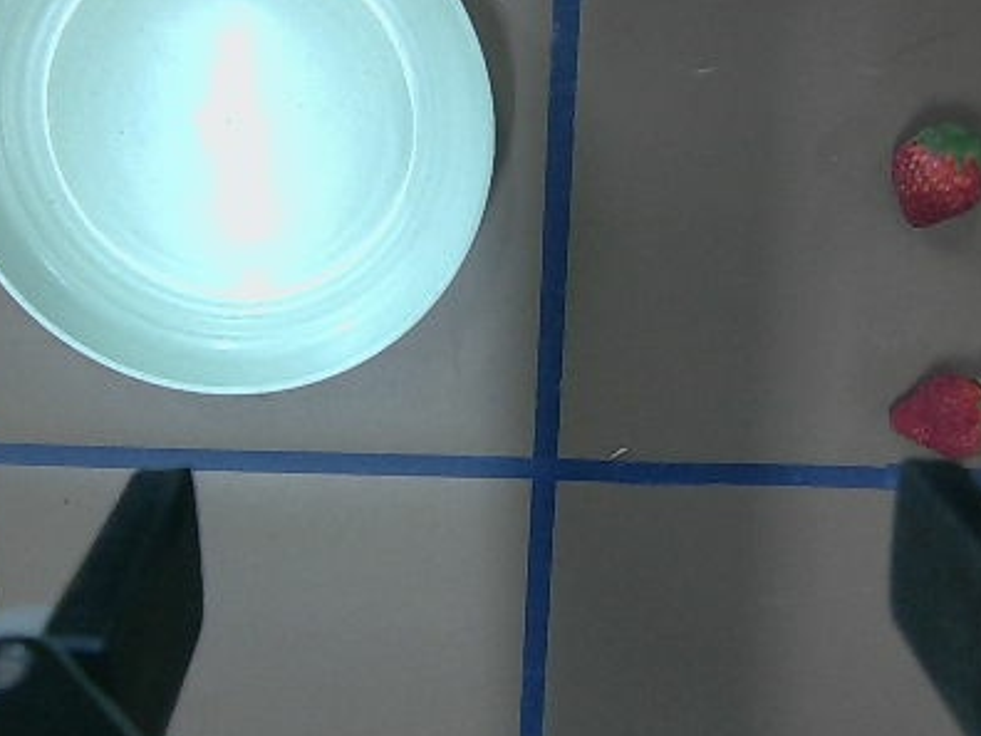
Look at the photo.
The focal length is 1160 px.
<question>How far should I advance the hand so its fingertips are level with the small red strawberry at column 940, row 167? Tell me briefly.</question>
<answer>Around 25.4 cm to go.</answer>
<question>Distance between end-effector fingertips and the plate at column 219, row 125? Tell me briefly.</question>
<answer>It measures 29.4 cm.</answer>
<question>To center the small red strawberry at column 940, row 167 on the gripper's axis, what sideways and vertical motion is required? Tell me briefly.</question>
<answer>You'd go 15.0 cm right and 0.1 cm up.</answer>
